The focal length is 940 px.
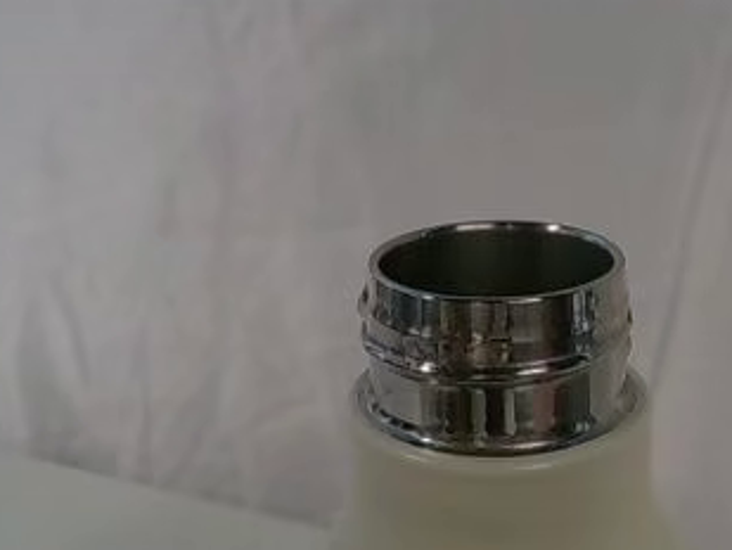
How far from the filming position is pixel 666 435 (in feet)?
1.613

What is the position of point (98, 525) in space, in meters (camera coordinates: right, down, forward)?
(-0.154, 0.144, 0.543)

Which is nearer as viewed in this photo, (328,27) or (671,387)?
(671,387)

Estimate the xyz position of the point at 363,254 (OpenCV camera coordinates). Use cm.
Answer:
(0.0, -1.1, 54.8)

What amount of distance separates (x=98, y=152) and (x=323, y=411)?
21.5cm

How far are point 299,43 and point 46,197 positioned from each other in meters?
0.220

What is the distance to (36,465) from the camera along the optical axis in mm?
613

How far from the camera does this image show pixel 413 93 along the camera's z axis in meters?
0.509

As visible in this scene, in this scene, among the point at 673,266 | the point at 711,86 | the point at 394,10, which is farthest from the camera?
the point at 394,10

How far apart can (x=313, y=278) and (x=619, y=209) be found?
7.46 inches

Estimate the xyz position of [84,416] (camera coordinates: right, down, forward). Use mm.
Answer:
(-201, 102, 686)

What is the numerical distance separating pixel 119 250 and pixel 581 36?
32.9 cm

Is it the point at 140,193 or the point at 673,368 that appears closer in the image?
the point at 673,368

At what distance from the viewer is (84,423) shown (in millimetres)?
688

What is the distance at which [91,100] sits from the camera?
0.606 m

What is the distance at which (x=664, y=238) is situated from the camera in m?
0.466

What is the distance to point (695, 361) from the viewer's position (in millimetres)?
474

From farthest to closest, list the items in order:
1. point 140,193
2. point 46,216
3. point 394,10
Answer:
point 46,216
point 140,193
point 394,10

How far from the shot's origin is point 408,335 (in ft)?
0.446

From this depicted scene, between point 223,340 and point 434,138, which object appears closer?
point 434,138

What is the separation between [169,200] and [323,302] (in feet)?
0.386

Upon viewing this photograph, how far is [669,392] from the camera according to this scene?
48.4cm
